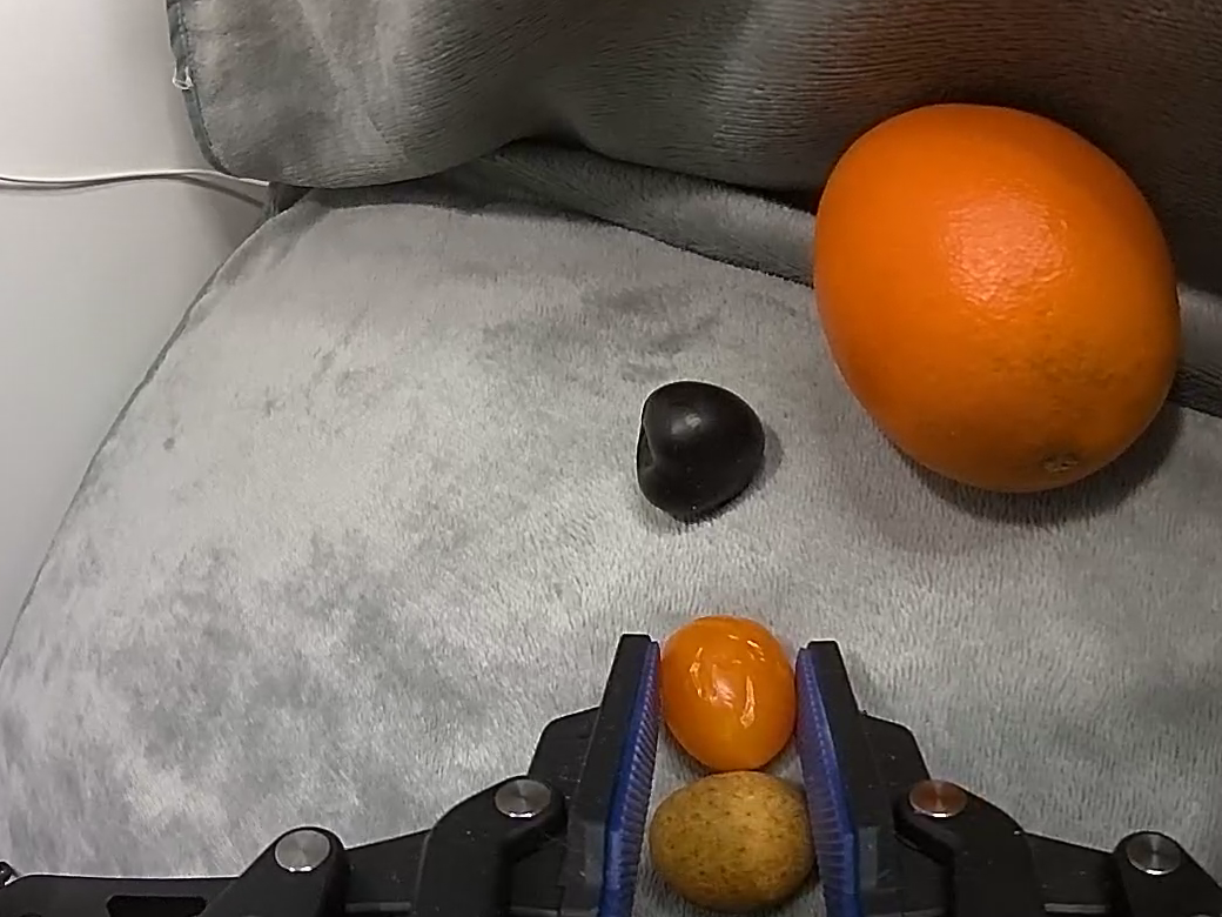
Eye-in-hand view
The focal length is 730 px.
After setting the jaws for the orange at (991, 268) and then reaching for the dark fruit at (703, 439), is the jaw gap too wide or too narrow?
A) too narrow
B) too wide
B
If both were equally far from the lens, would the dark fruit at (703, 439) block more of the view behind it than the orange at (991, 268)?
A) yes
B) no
B
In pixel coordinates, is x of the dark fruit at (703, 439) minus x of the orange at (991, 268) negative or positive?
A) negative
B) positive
A
